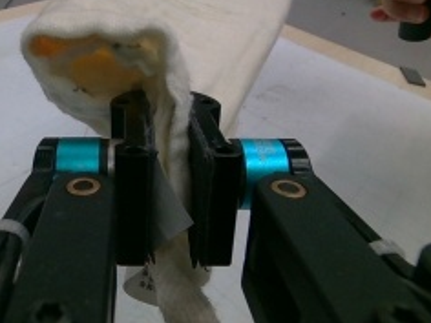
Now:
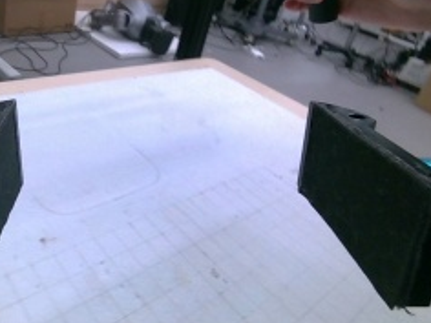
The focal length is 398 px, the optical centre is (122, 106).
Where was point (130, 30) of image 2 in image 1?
out of view
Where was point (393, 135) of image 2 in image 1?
[357, 40]
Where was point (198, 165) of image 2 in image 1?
hidden
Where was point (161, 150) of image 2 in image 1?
hidden
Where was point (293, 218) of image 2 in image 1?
hidden
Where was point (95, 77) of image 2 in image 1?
[13, 15]
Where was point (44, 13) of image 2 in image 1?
out of view
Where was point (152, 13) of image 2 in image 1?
out of view
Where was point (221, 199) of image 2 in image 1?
hidden
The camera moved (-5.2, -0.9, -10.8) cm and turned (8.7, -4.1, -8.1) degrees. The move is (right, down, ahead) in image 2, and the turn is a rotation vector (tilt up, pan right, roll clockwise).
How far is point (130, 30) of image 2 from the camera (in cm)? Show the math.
In image 1: out of view, so can't triangulate
Depth by eye: about 275.4 cm
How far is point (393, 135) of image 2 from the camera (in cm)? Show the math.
In image 1: (357, 40)
Lens distortion: small
Corrected for the turn = (357, 40) rotated by (-8.7, 4.1, 8.1) degrees = (398, 136)
Shift in x = 398 - 393 = 5 px, too small to triangulate
Depth by eye: about 234.3 cm
